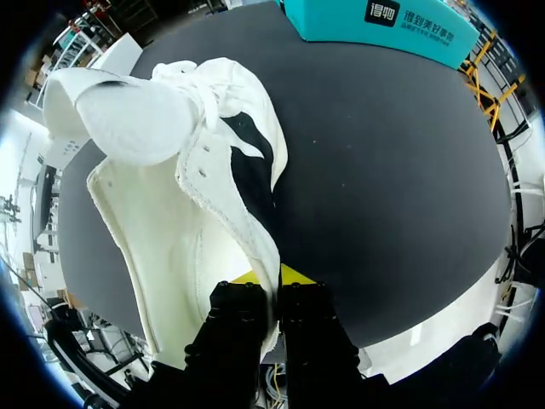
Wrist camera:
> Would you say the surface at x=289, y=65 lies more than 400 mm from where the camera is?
No.
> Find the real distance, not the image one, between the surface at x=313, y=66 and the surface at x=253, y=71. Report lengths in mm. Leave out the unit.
81
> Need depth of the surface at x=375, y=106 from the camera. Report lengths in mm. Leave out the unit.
167
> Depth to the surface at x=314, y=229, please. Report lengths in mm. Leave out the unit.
157
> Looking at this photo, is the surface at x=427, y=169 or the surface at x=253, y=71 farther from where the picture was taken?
surface at x=253, y=71
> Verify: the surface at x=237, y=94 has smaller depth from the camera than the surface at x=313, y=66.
Yes.
